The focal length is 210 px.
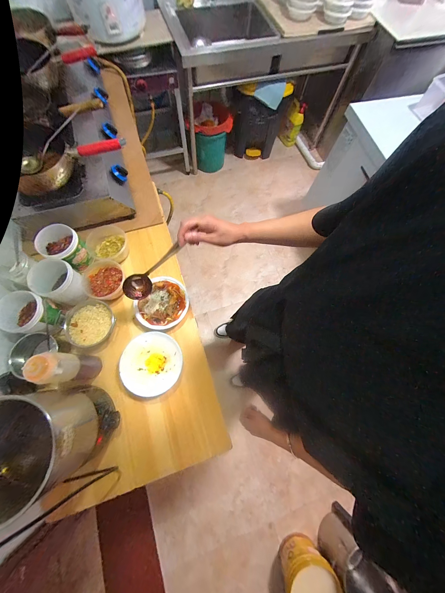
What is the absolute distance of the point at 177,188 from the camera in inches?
72.74

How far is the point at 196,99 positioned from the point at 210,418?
2.038 meters

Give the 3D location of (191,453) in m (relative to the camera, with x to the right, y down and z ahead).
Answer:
(-0.085, 0.437, 0.584)

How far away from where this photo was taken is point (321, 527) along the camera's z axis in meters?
1.090

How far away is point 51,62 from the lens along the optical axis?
2.446 feet

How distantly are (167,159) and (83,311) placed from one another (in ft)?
5.237

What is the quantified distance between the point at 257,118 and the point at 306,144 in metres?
0.692

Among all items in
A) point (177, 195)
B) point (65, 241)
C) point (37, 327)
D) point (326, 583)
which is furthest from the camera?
point (177, 195)

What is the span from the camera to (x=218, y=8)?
1328mm

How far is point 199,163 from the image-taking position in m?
1.812

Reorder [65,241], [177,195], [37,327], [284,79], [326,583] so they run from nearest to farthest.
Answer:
[37,327] < [65,241] < [326,583] < [284,79] < [177,195]

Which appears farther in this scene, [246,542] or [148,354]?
[246,542]

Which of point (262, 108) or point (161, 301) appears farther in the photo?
point (262, 108)

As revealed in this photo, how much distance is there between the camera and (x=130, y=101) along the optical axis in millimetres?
1071

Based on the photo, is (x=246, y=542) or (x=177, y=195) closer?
(x=246, y=542)

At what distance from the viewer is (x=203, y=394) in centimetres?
66.5

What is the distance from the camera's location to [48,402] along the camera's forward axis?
474 mm

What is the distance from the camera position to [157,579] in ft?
3.702

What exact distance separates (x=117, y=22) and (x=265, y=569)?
291.3cm

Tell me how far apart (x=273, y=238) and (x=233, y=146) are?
189.5 centimetres

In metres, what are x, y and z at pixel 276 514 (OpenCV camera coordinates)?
(0.293, 1.176, 1.132)

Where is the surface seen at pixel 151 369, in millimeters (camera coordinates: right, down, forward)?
(-215, 221, 635)

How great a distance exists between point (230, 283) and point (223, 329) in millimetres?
399
